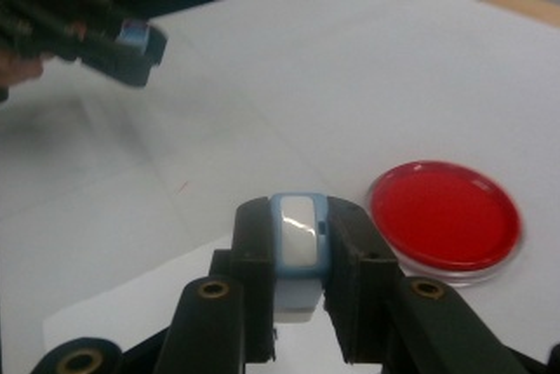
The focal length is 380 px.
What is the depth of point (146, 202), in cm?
24.3
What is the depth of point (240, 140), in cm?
27.8
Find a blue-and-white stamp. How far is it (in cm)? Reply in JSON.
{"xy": [296, 228], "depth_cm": 9.3}
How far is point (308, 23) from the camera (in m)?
0.40
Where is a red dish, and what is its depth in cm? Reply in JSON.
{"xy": [446, 213], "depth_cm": 20.0}
